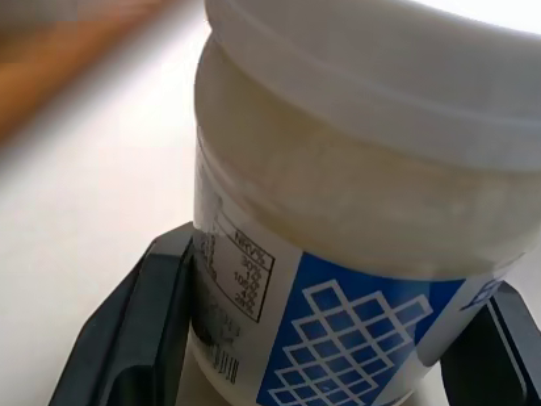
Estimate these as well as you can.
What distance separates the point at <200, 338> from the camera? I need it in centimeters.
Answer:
around 9.3 centimeters
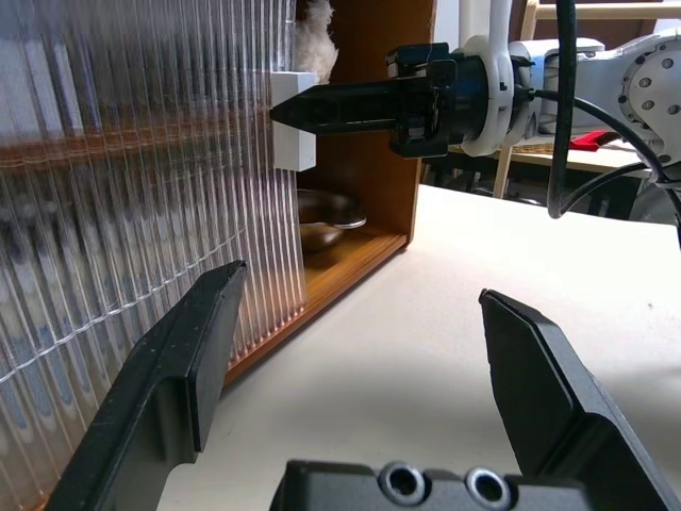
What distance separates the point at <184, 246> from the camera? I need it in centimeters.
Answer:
around 21.7 centimeters
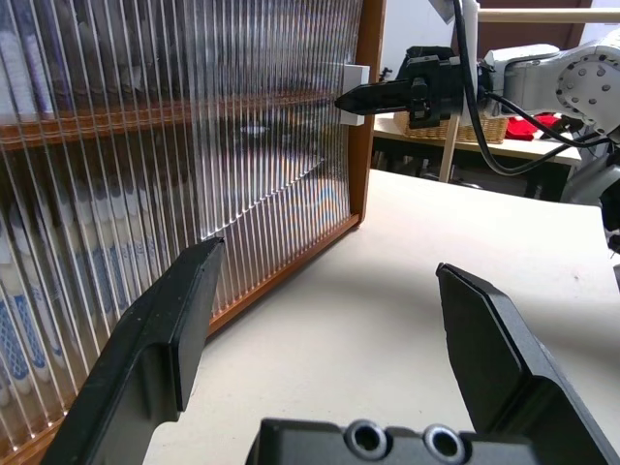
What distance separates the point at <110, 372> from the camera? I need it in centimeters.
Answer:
around 6.2 centimeters
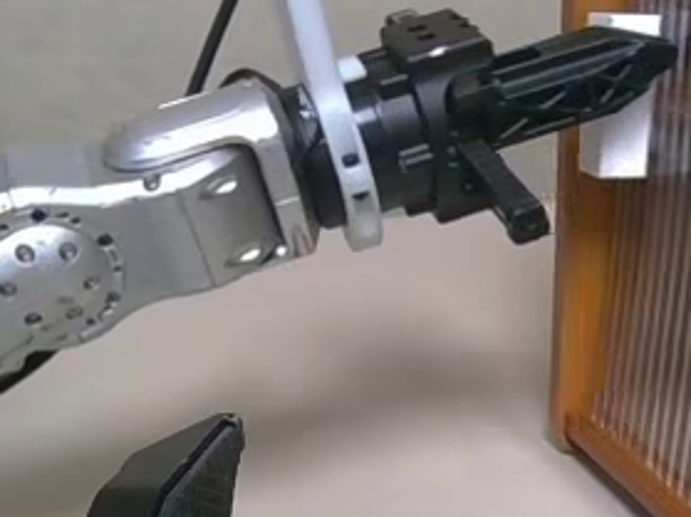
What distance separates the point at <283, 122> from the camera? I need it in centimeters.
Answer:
around 30.9 centimeters
